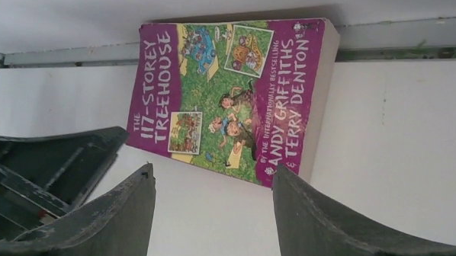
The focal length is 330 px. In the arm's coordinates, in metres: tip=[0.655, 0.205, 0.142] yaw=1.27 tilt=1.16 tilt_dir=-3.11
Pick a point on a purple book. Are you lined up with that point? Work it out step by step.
Purple book: at (232, 84)
Going straight down, the gripper lands at: (314, 176)
Offset right in the image ~ -0.058 m
Offset up in the image ~ 0.076 m
Image right, in the arm's axes = (cos(yaw), sin(yaw)) = (cos(1.27), sin(1.27)) = (0.296, 0.955)
Image up, in the arm's axes = (-sin(yaw), cos(yaw)) = (-0.955, 0.296)
Move = offset right * image right + offset up * image up = -0.058 * (0.296, 0.955) + 0.076 * (-0.955, 0.296) = (-0.090, -0.033) m
Target = tip + move = (0.655, 0.205) + (-0.090, -0.033) = (0.565, 0.172) m
Length of the move = sqrt((-0.090)**2 + (-0.033)**2) = 0.096 m
Lined up (within 0.02 m)? 0.096 >= 0.02, so no
